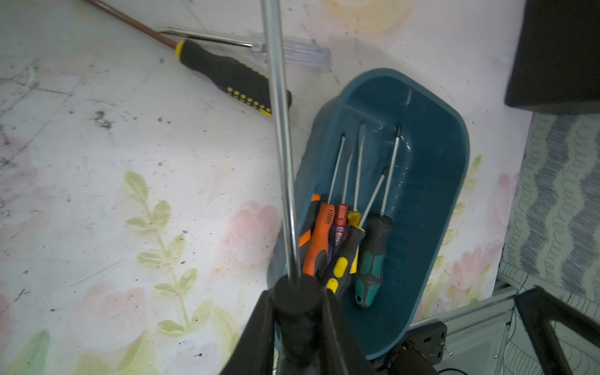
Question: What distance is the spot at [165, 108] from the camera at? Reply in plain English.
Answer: About 17.4 cm from the camera.

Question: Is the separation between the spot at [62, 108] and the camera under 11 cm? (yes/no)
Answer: No

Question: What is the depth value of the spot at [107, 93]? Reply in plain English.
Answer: Around 16.0 cm.

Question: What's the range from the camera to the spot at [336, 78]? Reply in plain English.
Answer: Its depth is about 21.8 cm.

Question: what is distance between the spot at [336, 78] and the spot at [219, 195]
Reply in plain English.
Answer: I get 16.2 cm.

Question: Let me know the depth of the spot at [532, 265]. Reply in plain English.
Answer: Its depth is about 38.6 cm.

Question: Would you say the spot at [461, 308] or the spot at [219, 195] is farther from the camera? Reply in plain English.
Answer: The spot at [461, 308], it's more distant.

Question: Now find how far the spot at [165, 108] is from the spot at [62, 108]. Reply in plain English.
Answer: Approximately 6.6 cm.

